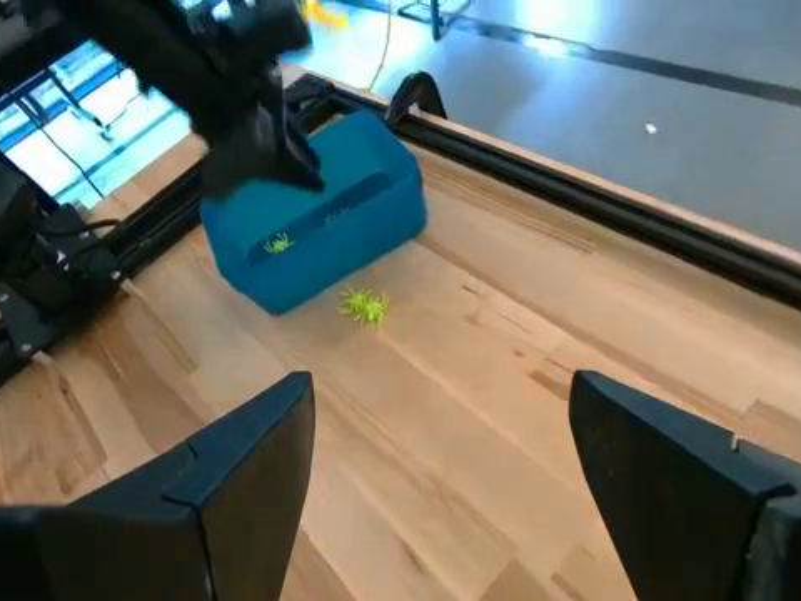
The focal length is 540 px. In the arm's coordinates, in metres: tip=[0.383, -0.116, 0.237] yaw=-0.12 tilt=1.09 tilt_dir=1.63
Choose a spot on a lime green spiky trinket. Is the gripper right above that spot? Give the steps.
Lime green spiky trinket: at (364, 306)
Spot straight below the gripper: below the picture
Error right in the picture ~ -0.122 m
Error up in the picture ~ 0.232 m
Picture right, in the arm's axes = (cos(yaw), sin(yaw)) = (cos(-0.12), sin(-0.12)) = (0.993, -0.120)
Picture up, in the arm's axes = (-sin(yaw), cos(yaw)) = (0.120, 0.993)
Move = error right * picture right + error up * picture up = -0.122 * (0.993, -0.120) + 0.232 * (0.120, 0.993) = (-0.093, 0.245) m
Goal = tip + move = (0.383, -0.116) + (-0.093, 0.245) = (0.290, 0.129) m
Length of the move = sqrt((-0.093)**2 + 0.245**2) = 0.262 m
Lined up (within 0.02 m)? 0.262 >= 0.02, so no
